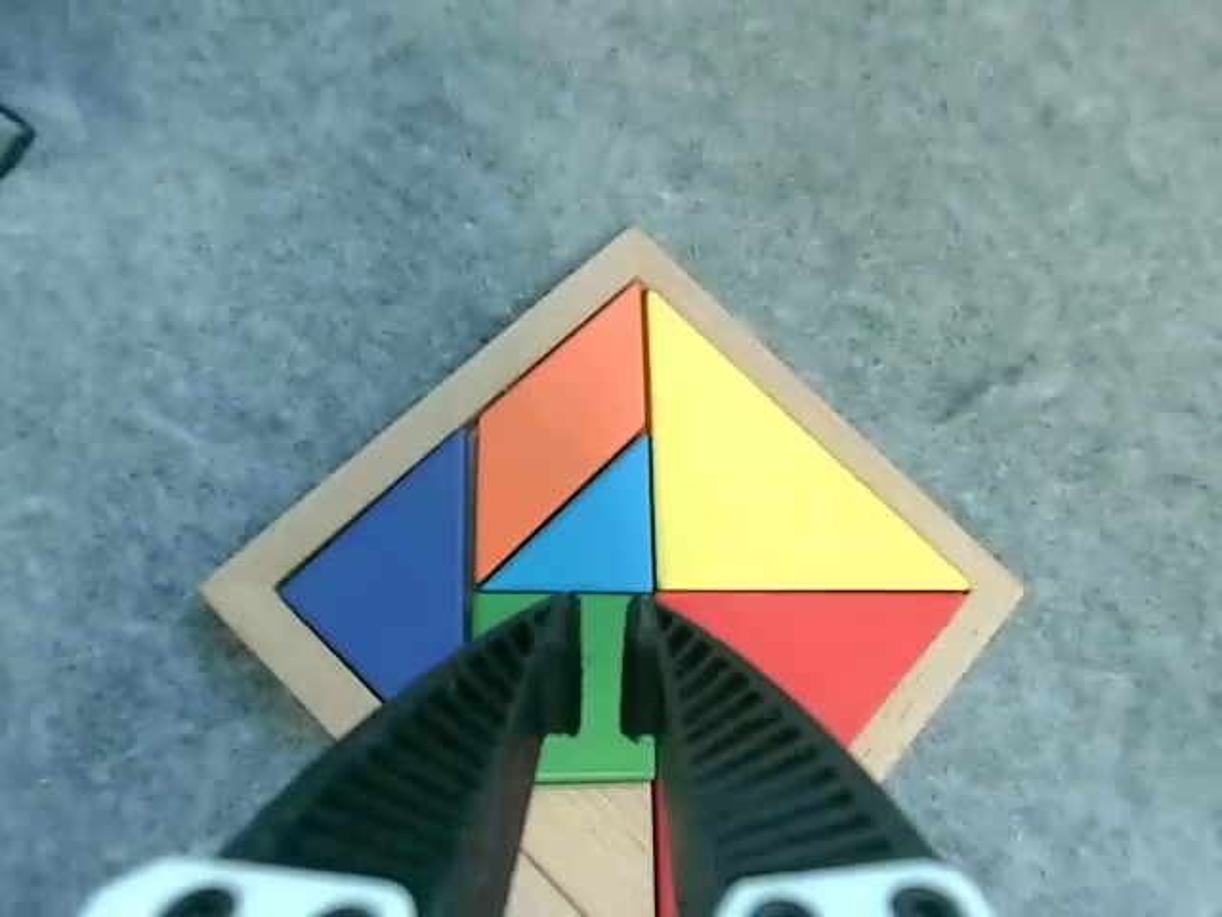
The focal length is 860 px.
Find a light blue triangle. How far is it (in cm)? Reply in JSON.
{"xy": [590, 547], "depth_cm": 17.5}
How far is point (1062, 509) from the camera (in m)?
0.207
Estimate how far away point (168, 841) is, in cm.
15.6
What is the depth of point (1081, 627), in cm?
19.8
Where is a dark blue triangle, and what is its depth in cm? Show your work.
Location: (392, 585)
Endpoints: (369, 508), (465, 617)
Span in pixels = √((465 − 369)² + (617 − 508)²) = 145 px
True span ≈ 2.9 cm
Distance from the camera = focal length × true span / span in pixels = 860 × 2.9 / 145 = 17.2 cm
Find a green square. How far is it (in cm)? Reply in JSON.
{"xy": [598, 669], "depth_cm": 16.7}
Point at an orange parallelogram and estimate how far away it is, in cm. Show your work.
Location: (564, 411)
Endpoints: (514, 385), (596, 473)
Span in pixels = √((596 − 514)² + (473 − 385)²) = 120 px
True span ≈ 2.6 cm
Distance from the camera = focal length × true span / span in pixels = 860 × 2.6 / 120 = 18.6 cm
